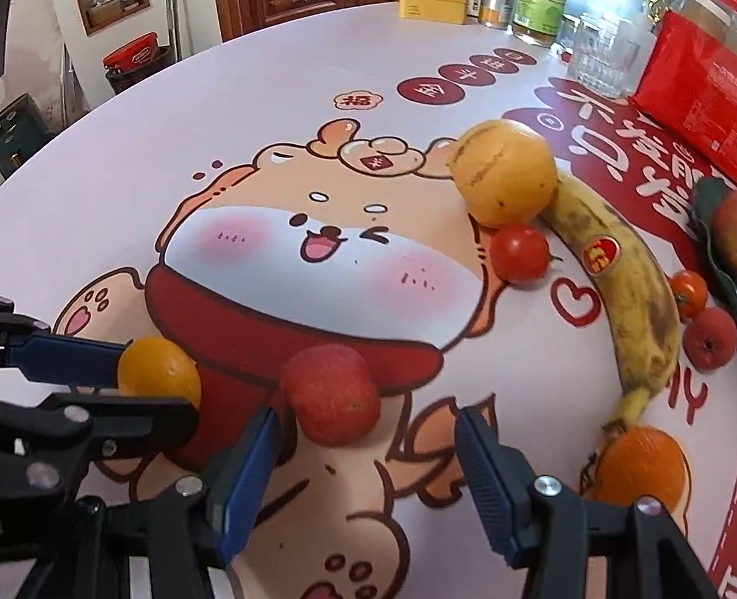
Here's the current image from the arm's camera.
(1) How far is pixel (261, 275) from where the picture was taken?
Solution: 0.165m from the camera.
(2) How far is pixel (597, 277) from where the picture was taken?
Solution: 0.158m from the camera.
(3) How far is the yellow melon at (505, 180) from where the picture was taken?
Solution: 0.146m from the camera.
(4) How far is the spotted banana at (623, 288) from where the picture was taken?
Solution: 0.139m from the camera.
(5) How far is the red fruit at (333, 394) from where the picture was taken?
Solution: 0.108m from the camera.
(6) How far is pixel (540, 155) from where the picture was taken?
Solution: 0.146m from the camera.
